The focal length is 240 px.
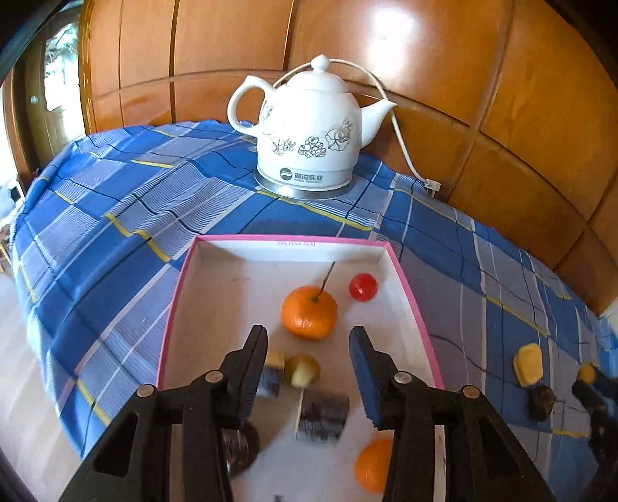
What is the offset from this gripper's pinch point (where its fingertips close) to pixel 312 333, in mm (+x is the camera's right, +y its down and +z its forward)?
(4, 10, 31)

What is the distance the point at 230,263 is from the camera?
0.214m

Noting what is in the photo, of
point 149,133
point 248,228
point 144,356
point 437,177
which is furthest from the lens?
point 149,133

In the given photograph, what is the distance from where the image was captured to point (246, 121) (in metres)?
0.475

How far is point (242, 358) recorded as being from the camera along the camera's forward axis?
0.087 m

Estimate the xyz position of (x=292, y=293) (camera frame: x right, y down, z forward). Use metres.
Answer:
(-0.010, 0.017, 0.167)

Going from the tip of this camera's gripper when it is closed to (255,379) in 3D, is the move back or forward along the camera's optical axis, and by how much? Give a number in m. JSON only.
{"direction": "back", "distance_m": 0.047}

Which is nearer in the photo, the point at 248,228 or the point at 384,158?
the point at 248,228

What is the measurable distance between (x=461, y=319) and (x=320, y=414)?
0.635 feet

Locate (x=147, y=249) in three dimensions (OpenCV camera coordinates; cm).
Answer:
(-16.6, -2.1, 20.6)

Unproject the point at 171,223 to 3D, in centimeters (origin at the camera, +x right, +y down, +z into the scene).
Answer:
(-15.5, -5.3, 23.6)

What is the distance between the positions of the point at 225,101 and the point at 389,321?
0.593 metres

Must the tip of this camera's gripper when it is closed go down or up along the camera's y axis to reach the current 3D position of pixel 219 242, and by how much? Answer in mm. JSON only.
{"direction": "up", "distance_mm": 59}

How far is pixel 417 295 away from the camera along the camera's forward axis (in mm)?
220

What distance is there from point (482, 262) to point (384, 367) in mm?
323

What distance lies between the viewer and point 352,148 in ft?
0.908

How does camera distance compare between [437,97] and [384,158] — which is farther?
[384,158]

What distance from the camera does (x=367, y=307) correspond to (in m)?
0.203

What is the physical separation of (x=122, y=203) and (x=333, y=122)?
28.9 centimetres

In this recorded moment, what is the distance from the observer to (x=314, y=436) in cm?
10.7

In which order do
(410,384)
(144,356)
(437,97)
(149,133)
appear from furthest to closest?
(149,133), (437,97), (144,356), (410,384)

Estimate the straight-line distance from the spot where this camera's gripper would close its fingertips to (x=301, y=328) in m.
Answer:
0.031

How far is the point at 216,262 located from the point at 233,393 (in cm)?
16.1

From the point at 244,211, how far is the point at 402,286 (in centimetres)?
19.7

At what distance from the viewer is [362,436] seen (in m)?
0.131

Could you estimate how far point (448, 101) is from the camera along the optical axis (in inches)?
11.16
